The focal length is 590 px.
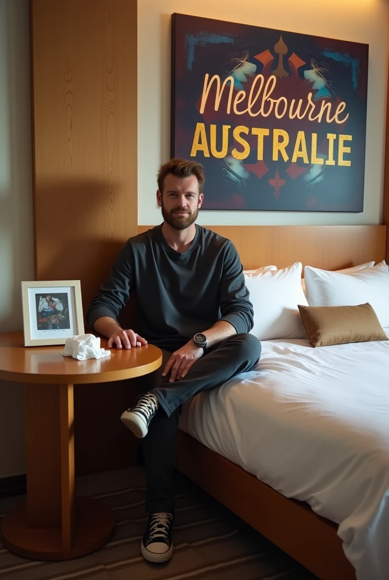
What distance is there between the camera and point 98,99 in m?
2.46

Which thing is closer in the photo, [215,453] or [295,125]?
[215,453]

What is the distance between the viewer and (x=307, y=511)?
64.2 inches

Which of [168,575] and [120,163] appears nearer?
[168,575]

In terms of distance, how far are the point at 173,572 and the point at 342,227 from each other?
7.13 ft

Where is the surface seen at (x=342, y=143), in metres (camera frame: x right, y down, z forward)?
(0.85, -0.84, 3.38)

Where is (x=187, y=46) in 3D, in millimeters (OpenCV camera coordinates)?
(-32, -1187, 2875)

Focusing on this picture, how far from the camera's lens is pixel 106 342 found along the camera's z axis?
2.17 meters

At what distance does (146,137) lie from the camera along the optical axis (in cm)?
285

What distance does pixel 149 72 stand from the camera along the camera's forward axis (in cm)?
283

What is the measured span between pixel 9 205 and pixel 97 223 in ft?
1.19

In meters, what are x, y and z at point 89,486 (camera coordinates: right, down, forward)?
(-0.44, 0.81, 2.45)

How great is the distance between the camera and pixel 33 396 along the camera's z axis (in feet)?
6.84

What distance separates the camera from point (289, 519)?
1704mm

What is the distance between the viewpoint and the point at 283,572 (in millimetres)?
1852

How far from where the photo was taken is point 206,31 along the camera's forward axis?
9.55 feet

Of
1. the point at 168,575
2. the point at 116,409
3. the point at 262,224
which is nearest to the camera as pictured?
the point at 168,575

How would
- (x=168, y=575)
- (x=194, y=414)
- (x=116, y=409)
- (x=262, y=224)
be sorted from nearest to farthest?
(x=168, y=575) < (x=194, y=414) < (x=116, y=409) < (x=262, y=224)

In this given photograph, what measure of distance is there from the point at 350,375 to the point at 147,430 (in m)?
0.75

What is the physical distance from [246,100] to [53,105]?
1119 mm

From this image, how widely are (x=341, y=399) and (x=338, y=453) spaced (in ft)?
0.88

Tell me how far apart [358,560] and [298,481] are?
0.30 meters

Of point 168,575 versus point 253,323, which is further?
point 253,323
